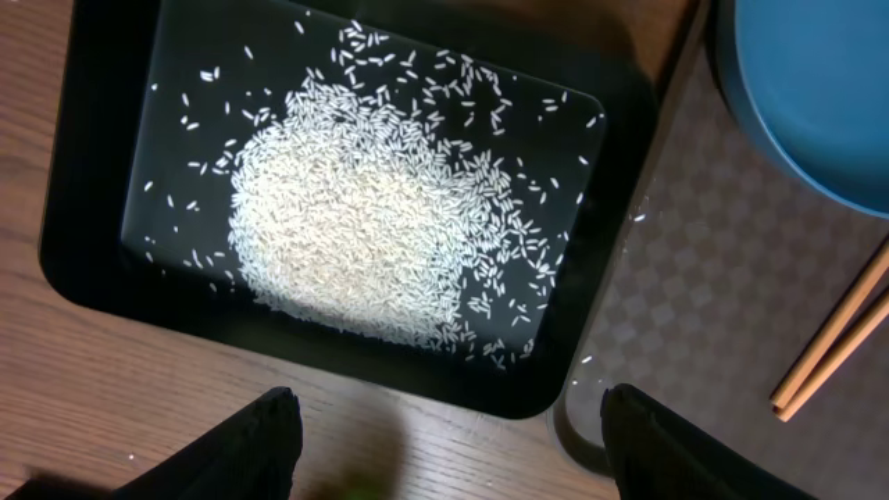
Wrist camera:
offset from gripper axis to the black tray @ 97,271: left 191 mm, then down 45 mm
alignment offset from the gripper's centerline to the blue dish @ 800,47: right 193 mm, then up 65 mm
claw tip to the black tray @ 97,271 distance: 243 mm
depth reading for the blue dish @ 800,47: 244 mm
